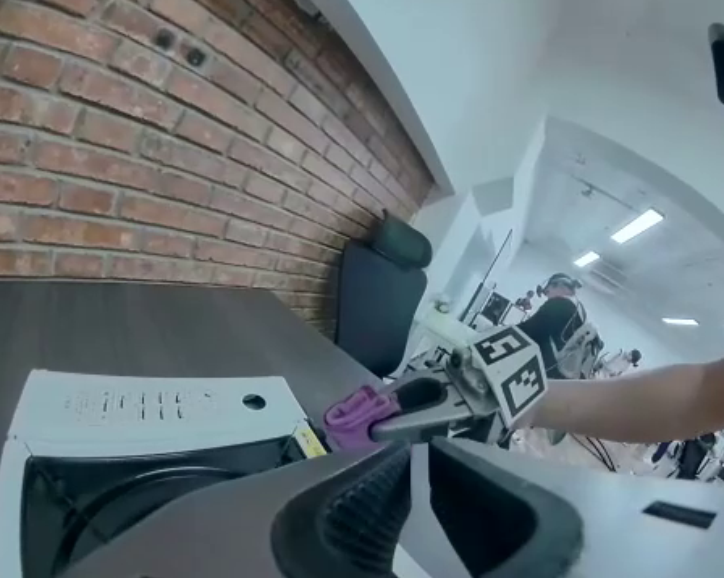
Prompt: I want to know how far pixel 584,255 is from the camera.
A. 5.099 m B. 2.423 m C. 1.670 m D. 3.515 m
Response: D

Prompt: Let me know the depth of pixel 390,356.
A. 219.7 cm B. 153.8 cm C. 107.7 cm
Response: C

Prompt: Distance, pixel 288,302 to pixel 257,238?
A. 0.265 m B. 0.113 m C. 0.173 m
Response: A

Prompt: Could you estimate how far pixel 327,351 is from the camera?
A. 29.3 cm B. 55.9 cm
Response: B

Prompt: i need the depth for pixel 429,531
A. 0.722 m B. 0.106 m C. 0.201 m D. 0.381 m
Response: C

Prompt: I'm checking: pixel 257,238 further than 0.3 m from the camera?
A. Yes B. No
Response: A

